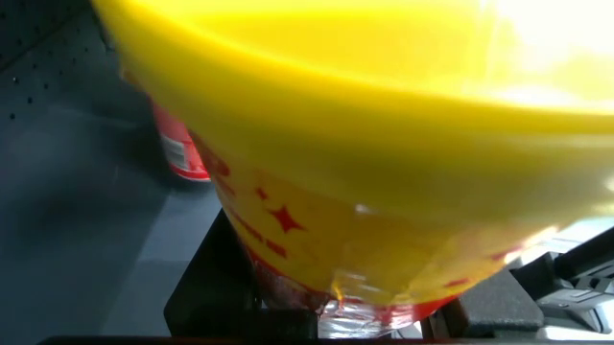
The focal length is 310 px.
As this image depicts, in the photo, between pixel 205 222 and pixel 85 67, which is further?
pixel 85 67

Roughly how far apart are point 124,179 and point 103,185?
0.69 inches

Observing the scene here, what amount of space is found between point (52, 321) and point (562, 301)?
0.53 meters

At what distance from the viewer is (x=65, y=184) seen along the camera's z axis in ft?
0.90

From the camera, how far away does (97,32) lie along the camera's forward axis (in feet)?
1.29

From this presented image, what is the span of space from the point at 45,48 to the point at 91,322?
0.29 meters

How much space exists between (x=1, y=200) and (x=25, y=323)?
10.9 centimetres

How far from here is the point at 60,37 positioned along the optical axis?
34.6cm

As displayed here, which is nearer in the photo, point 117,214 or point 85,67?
point 117,214

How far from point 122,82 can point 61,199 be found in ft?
0.56

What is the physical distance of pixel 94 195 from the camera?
0.905 feet

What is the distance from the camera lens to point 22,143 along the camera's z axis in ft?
0.95

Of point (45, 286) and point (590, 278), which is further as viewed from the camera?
point (590, 278)

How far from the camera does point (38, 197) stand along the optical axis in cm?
26.2

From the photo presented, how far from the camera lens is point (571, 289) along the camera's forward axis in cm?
35.8

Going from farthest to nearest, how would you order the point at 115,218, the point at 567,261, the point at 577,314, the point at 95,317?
the point at 577,314
the point at 567,261
the point at 115,218
the point at 95,317

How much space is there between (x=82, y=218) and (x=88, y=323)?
89 mm

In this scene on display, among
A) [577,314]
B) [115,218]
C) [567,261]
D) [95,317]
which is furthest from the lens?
[577,314]

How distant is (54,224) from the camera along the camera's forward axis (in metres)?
0.25

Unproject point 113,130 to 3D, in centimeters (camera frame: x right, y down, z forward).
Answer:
(-20.2, -4.8, 32.5)

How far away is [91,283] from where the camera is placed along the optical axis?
23.1 cm

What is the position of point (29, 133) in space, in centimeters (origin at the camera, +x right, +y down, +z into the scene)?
(-26.8, -4.1, 29.9)

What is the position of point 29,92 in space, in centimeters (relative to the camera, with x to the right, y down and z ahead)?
(-28.4, -8.6, 31.8)
